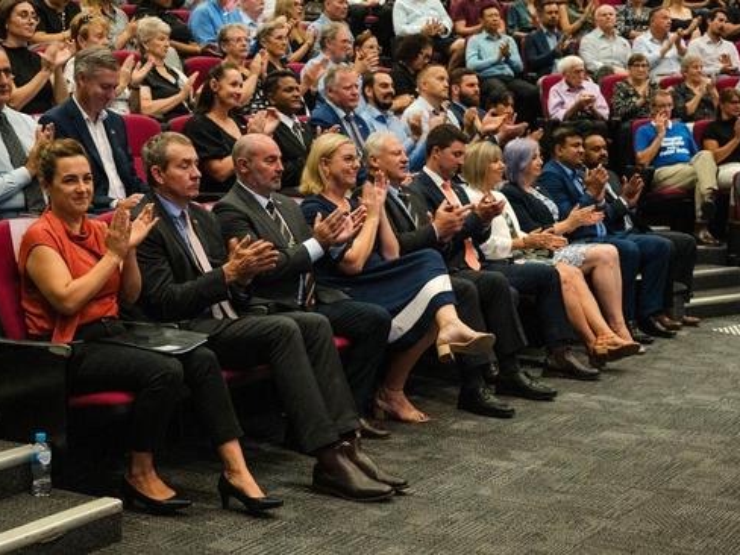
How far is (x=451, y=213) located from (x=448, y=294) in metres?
0.39

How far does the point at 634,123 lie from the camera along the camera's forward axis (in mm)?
7649

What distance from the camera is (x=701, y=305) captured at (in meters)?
6.81

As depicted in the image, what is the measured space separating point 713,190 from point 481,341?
3403 mm

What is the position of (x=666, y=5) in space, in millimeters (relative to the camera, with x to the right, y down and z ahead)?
(2146, -1970, 9817)

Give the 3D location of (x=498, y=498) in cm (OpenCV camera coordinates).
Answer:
(36, 62, 383)

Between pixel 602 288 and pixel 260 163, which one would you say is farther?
pixel 602 288

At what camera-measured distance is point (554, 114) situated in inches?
315

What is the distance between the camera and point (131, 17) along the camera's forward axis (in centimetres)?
749

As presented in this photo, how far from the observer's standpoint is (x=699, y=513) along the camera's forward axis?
12.2 ft

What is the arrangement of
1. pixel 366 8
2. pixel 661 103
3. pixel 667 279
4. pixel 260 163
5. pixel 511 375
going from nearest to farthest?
pixel 260 163 → pixel 511 375 → pixel 667 279 → pixel 661 103 → pixel 366 8

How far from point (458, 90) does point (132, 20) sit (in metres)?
1.74

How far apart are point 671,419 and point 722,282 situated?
266 cm

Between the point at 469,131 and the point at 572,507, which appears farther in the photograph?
the point at 469,131

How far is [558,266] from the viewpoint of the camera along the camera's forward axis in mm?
5626

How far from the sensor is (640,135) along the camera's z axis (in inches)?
295

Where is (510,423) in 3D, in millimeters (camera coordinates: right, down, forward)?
(489, 510, 4722)

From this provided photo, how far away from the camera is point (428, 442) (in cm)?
445

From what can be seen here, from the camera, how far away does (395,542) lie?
3446 mm

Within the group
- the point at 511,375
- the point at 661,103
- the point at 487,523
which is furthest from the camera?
the point at 661,103

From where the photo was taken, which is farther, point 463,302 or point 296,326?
point 463,302

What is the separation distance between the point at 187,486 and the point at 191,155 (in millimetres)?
951

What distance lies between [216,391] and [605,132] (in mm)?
4258
